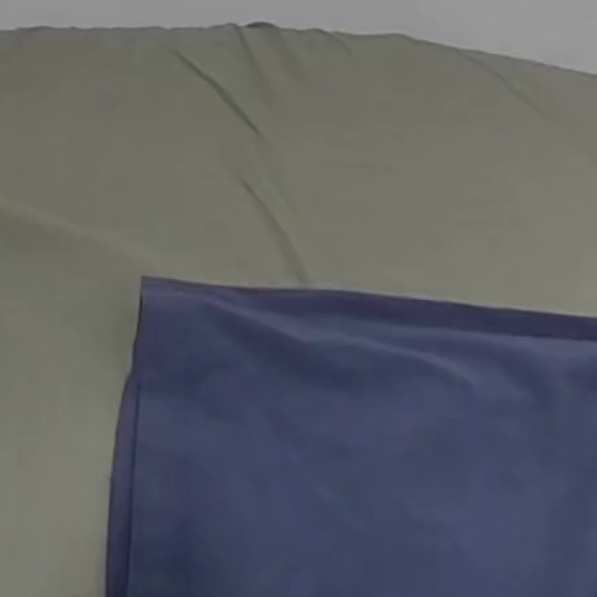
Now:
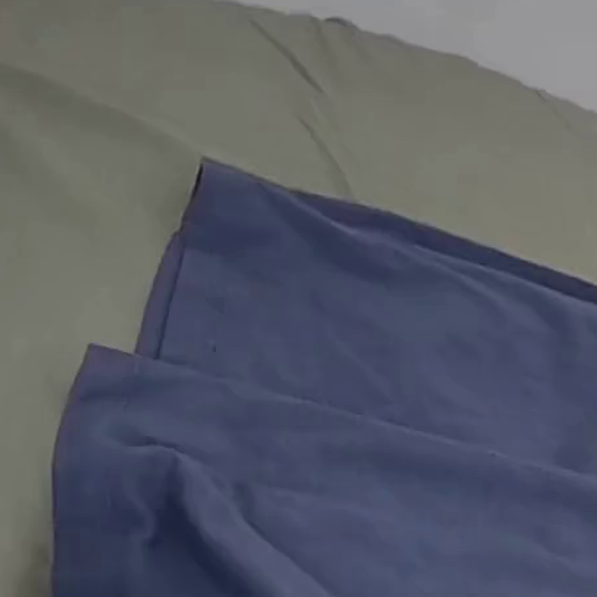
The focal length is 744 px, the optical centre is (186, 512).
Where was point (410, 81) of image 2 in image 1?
[348, 90]
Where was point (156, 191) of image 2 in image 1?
[102, 323]
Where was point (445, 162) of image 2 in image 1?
[396, 193]
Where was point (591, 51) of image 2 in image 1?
[527, 1]
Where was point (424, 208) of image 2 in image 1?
[380, 265]
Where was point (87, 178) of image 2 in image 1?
[29, 324]
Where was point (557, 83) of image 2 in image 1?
[499, 40]
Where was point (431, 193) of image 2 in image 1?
[384, 241]
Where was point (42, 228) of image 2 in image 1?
out of view
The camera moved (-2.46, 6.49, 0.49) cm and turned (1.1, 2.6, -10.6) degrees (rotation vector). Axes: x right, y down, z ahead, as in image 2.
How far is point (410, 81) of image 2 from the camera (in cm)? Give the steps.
In image 1: (348, 90)
Lens distortion: too large to triangulate
Depth ≈ 60.3 cm
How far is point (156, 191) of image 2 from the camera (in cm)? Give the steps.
In image 1: (102, 323)
Lens distortion: too large to triangulate
Depth ≈ 33.6 cm
